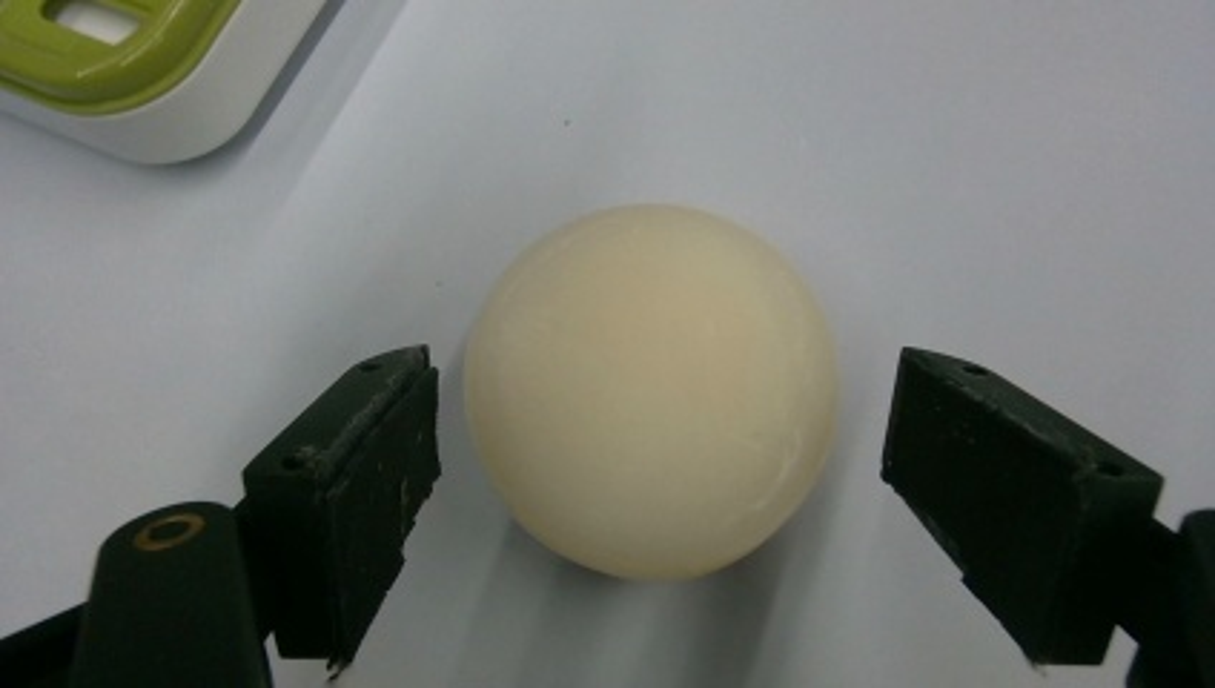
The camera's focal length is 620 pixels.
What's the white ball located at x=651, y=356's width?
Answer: My estimate is 6.4 cm.
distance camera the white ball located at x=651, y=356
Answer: Depth: 10.5 cm.
